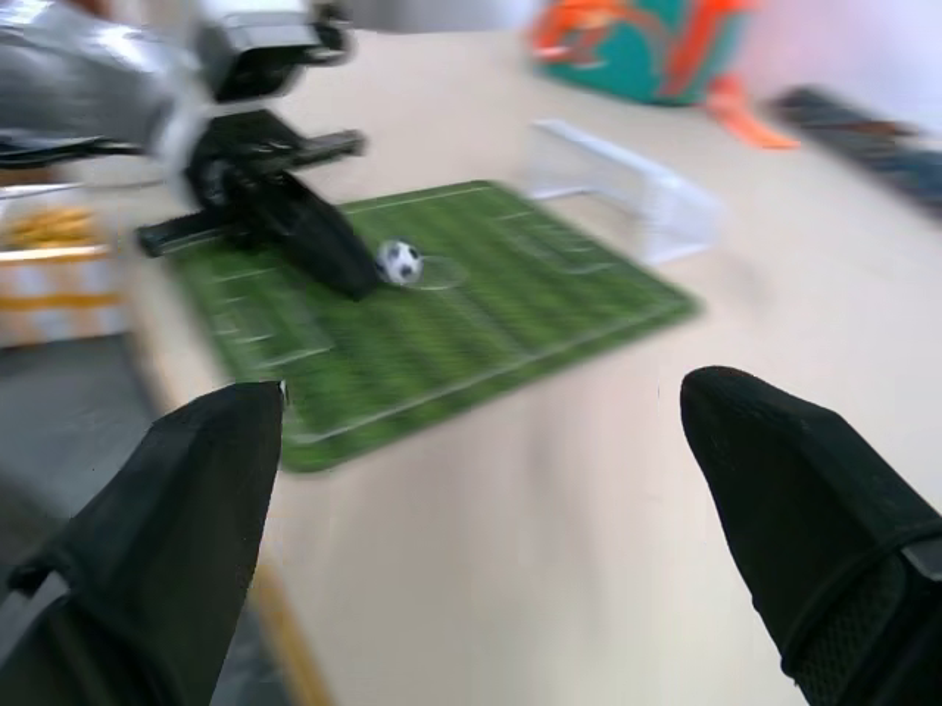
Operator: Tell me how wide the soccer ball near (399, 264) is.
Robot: approximately 2.3 cm
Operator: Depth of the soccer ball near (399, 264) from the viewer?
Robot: approximately 28.1 cm
